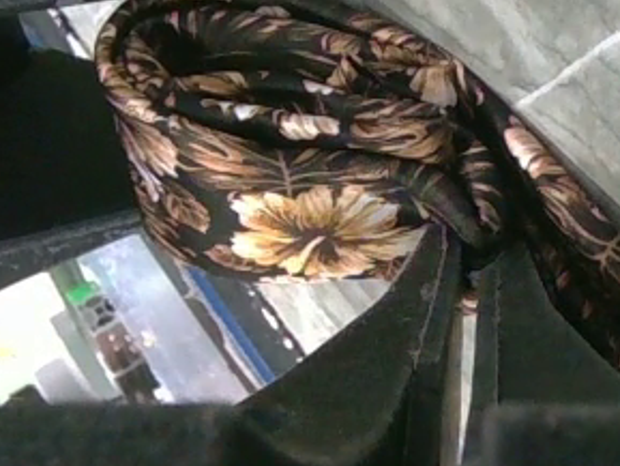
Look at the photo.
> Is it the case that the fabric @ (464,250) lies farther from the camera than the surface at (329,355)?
Yes.
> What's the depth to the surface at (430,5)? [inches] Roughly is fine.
5
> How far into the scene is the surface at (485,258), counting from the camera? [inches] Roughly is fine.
5
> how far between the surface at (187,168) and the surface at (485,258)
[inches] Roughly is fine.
2
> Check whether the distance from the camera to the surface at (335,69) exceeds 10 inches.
No.
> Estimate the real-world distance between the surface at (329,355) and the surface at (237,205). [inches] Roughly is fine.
2
